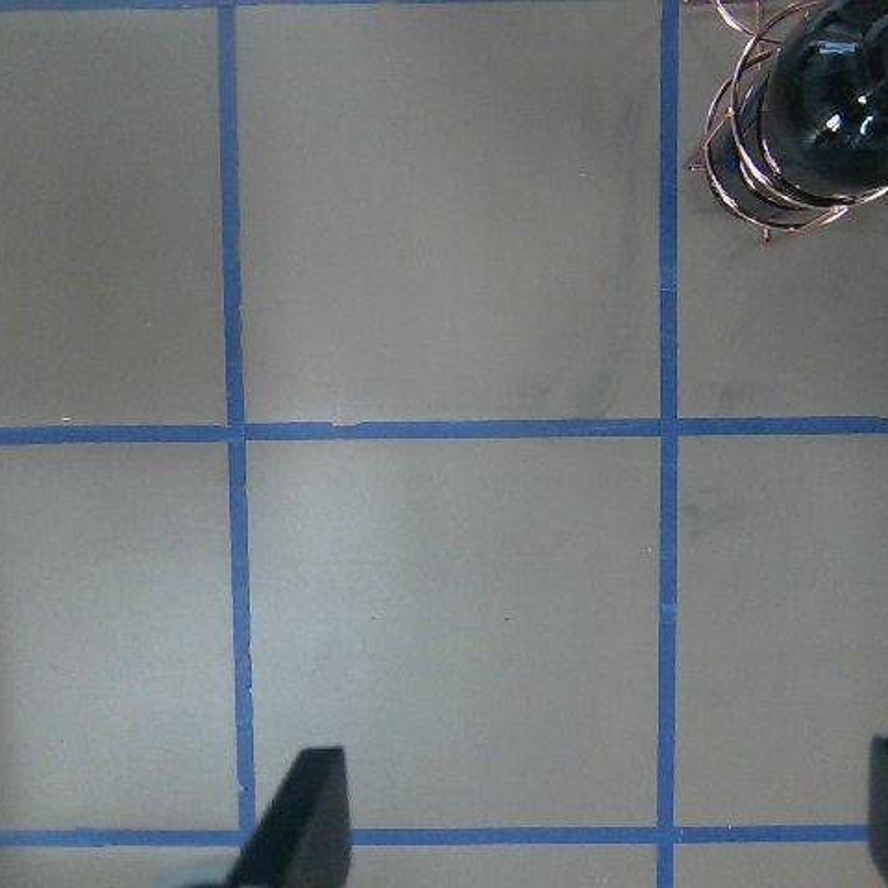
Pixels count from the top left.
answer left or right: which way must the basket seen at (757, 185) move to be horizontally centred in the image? left
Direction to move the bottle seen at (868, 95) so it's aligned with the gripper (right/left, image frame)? left
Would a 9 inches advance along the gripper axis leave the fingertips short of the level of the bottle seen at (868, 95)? no
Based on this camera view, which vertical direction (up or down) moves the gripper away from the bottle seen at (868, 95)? down
